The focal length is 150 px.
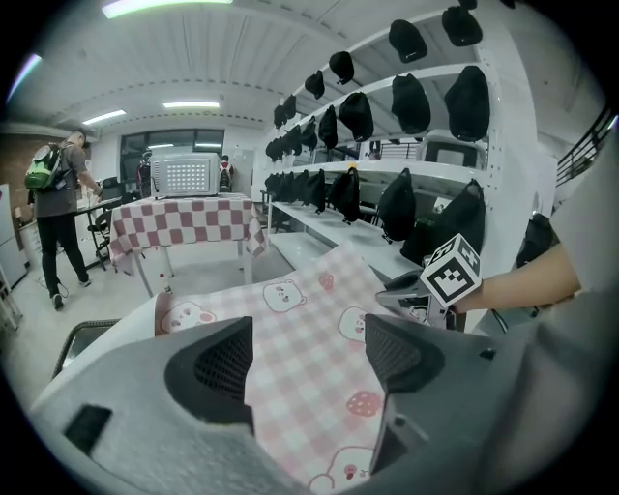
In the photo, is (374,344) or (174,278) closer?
(374,344)

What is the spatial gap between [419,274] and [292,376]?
29.2 cm

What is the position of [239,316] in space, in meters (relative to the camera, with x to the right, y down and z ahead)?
(-0.117, 0.118, 0.217)

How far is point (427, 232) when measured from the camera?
0.55 metres

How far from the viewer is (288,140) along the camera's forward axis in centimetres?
107.0

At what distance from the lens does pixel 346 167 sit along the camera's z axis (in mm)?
693

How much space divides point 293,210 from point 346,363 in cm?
127.4

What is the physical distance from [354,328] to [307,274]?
6.64 inches

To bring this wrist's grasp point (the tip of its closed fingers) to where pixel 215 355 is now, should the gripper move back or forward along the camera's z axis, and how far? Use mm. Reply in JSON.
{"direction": "back", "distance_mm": 63}

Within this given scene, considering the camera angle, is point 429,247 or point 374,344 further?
point 429,247

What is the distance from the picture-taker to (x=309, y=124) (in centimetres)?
88.7

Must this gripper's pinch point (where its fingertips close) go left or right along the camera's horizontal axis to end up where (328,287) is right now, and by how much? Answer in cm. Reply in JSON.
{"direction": "right", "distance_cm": 3.5}

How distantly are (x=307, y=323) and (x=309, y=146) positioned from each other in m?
1.11

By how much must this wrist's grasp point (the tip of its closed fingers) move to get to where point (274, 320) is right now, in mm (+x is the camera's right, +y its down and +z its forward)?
(-67, 71, 115)

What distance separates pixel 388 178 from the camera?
26.74 inches

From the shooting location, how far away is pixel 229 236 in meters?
0.79

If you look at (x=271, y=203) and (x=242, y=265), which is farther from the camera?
(x=271, y=203)

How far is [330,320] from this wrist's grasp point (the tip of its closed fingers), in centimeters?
15.5

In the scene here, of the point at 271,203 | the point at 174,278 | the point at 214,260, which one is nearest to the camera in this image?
the point at 174,278

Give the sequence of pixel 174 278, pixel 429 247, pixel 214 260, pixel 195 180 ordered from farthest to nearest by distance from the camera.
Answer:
pixel 214 260 > pixel 174 278 > pixel 195 180 > pixel 429 247

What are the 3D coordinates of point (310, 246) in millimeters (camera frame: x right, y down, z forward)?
(18, -3, 1821)

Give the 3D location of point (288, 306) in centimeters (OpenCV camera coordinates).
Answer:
(-3.9, 11.3, 25.8)

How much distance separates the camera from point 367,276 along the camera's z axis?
329 mm

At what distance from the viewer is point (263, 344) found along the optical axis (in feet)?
0.60

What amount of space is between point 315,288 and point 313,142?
1.01m

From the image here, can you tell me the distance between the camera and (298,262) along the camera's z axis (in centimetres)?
140.3

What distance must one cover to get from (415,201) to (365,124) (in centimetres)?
43.4
